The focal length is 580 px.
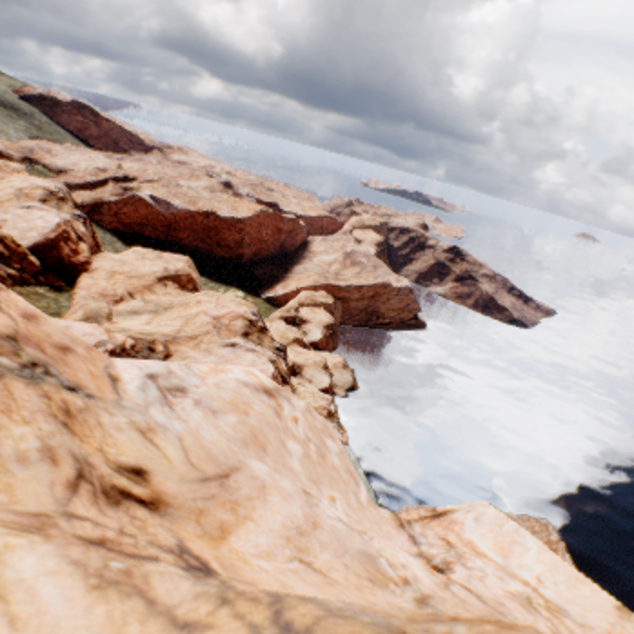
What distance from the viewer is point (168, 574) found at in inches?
244

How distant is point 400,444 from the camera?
56.6 metres

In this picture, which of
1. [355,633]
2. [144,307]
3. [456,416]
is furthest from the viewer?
[456,416]

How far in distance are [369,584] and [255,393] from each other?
6484 millimetres

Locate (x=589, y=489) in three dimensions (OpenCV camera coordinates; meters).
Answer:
(27.06, 17.33, 58.26)

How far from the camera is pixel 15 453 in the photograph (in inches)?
299

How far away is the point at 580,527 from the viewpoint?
51.3m

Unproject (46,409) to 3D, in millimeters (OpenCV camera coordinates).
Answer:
(-4133, 1434, 8711)

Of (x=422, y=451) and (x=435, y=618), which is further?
(x=422, y=451)

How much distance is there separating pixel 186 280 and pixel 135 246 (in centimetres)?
1477

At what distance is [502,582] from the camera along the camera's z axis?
13.6 m

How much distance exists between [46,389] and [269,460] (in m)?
5.40

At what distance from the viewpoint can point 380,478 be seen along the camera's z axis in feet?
164

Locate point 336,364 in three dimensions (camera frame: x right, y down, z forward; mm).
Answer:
(2232, 5566, 66351)

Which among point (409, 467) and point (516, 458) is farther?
point (516, 458)

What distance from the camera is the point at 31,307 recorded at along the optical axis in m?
11.0

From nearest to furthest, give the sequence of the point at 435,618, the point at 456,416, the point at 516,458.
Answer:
the point at 435,618
the point at 516,458
the point at 456,416

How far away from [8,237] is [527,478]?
52227 millimetres

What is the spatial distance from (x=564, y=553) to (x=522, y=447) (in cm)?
1906

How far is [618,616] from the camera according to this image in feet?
42.4

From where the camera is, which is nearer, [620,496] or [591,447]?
[620,496]

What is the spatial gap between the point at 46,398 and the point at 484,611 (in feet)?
27.4

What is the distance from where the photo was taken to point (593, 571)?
45891 mm
